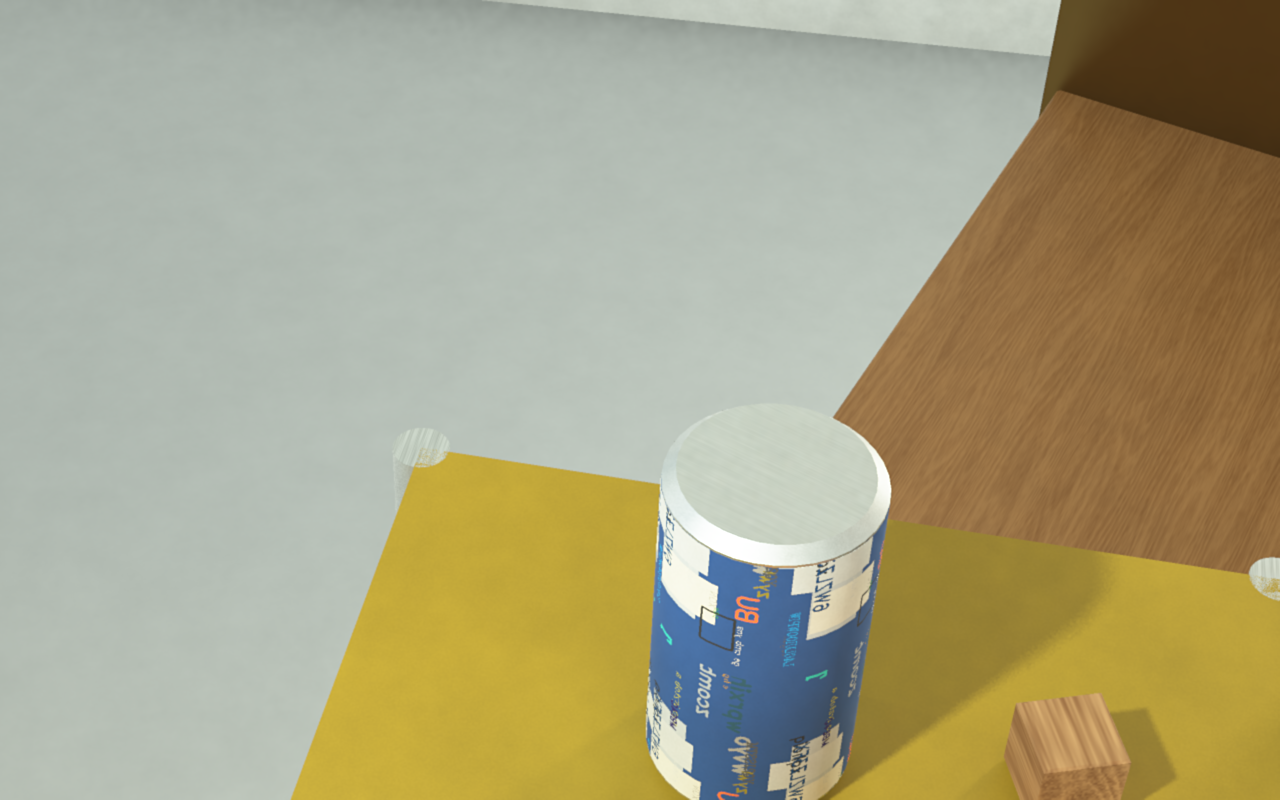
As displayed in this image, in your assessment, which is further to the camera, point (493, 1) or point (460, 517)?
point (493, 1)

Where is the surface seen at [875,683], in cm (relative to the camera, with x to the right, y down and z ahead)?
(7.8, 9.4, 73.9)

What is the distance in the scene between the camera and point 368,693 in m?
0.728

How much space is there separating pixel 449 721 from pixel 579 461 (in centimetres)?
197.8

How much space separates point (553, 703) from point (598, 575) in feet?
0.194

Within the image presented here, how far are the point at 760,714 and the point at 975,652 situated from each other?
4.78 inches

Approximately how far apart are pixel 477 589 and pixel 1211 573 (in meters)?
0.257

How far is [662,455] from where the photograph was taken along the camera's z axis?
2712mm

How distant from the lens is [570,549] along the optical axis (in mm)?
779

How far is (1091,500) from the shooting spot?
1352 millimetres

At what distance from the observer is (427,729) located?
71.8 cm

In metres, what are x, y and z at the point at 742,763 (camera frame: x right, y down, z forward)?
(0.031, 0.110, 0.674)

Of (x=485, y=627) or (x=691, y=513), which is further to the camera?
(x=485, y=627)

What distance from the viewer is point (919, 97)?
10.819 ft

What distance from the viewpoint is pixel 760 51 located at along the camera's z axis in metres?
3.372

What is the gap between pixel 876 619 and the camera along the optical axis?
0.760m

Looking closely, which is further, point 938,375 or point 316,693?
point 316,693
